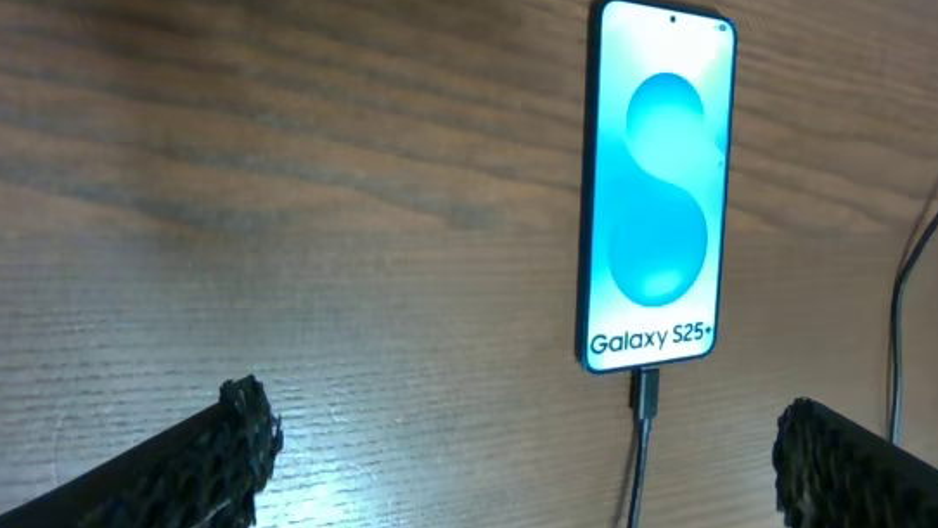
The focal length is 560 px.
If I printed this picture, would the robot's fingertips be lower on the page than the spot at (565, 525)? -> no
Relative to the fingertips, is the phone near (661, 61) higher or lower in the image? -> higher
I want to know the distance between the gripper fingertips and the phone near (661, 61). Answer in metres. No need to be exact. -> 0.19 m
